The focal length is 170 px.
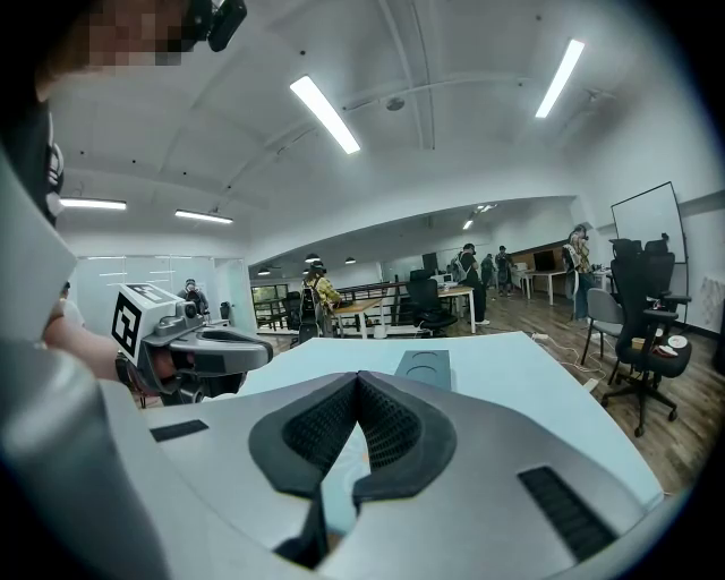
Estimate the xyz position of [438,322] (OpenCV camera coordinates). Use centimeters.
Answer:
(101.8, 45.9, 209.9)

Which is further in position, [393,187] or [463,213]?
[463,213]

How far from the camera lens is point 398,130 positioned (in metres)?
2.30

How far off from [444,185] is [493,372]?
318.1 cm

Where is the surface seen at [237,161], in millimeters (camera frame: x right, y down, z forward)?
(-2264, -2310, 2323)

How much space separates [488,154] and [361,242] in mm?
3804

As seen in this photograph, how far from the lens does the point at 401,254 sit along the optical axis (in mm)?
5108

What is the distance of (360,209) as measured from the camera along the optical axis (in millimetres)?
3184

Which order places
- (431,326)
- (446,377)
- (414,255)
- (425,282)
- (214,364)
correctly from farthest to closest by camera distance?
(414,255)
(425,282)
(431,326)
(446,377)
(214,364)

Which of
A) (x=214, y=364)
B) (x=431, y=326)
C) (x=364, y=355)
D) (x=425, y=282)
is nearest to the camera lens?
(x=214, y=364)

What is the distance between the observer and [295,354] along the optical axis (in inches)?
35.56

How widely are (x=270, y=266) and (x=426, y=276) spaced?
4898 millimetres

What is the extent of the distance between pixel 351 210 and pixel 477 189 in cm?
235.6

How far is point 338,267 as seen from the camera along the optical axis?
536.6 centimetres

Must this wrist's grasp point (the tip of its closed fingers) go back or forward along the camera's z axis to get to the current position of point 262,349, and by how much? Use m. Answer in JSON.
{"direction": "forward", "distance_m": 0.051}

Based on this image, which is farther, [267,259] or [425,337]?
[267,259]

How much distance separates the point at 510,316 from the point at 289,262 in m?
6.04

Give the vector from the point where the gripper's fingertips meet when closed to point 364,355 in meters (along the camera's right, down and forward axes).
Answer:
(0.023, 0.269, 0.673)

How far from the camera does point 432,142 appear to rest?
2.37 m

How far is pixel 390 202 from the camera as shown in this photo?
117.15 inches

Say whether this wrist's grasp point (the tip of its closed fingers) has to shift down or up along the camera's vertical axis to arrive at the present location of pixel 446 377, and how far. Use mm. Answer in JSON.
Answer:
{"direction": "down", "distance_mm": 176}

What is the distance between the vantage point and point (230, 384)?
6.00 inches

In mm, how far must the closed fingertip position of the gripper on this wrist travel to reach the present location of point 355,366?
644

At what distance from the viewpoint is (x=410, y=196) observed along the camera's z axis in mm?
2837

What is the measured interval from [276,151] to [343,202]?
1.60 m

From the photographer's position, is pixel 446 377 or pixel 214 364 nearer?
pixel 214 364

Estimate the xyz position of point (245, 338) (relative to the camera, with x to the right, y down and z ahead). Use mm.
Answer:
(-133, 59, 172)
